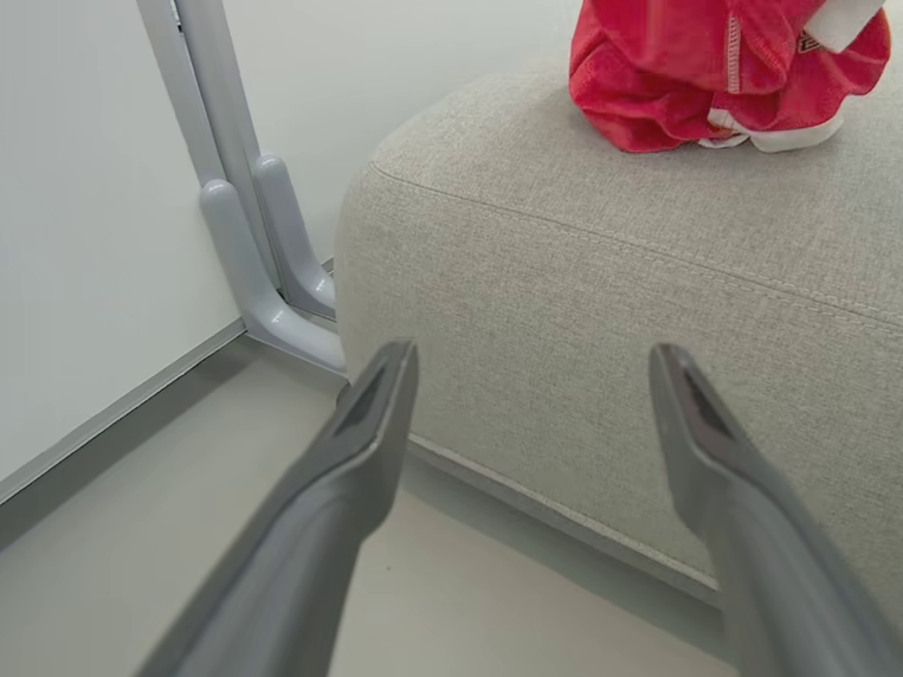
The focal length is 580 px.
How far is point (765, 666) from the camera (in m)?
0.062
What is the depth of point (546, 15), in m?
1.047
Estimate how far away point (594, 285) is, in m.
0.326
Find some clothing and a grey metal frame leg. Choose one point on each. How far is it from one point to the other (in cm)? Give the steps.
Clothing: at (704, 42), depth ≈ 29.2 cm
Grey metal frame leg: at (269, 252), depth ≈ 65.6 cm
Difference across the image ≈ 38.0 cm
Depth difference = 65.6 - 29.2 = 36.4 cm
Straight-line distance = sqrt(difference across the image^2 + depth difference^2) = sqrt(38.0^2 + 36.4^2) = 52.6 cm
